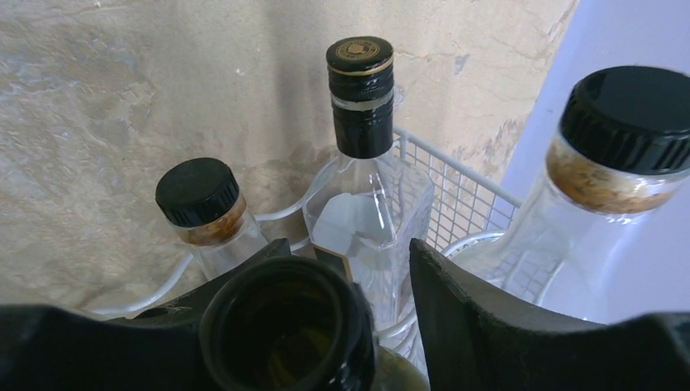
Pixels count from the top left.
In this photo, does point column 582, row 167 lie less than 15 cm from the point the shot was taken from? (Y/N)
Y
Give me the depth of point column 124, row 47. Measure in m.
about 0.138 m
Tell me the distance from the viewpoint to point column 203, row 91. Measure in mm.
about 167 mm
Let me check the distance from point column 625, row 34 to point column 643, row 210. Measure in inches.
about 15.1 in
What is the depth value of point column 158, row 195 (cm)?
about 12.6 cm
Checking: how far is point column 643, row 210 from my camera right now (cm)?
about 8.4 cm
